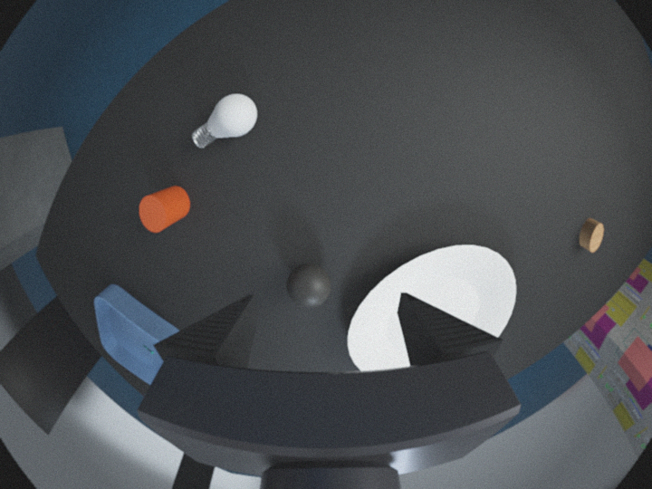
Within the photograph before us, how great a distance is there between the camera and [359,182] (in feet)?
0.625

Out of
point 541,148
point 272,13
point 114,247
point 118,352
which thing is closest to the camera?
point 272,13

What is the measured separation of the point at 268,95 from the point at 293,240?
12.9 centimetres

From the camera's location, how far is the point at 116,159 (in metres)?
0.177

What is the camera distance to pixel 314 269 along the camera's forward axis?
0.198 metres

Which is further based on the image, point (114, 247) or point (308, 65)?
point (114, 247)

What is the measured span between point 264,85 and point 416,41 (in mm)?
135

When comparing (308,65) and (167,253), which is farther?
(167,253)

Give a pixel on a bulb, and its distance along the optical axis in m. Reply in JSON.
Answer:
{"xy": [227, 119], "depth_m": 0.140}

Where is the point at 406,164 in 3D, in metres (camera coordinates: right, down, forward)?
(0.067, -0.067, 0.183)

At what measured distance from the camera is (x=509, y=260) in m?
0.218

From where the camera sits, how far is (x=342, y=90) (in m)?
0.160

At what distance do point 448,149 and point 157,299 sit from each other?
372 millimetres

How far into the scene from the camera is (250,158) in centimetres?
18.3

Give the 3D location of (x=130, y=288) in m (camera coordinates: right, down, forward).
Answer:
(-0.273, 0.061, 0.246)

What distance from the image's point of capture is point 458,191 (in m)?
0.190

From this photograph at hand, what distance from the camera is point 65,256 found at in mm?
232

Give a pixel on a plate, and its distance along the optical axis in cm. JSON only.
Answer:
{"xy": [442, 284], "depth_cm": 22.5}

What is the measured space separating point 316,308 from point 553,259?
1.080 ft

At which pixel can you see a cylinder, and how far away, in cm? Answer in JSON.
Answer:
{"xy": [164, 208], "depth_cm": 16.0}

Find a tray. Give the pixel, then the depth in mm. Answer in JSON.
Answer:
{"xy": [127, 335], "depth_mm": 287}
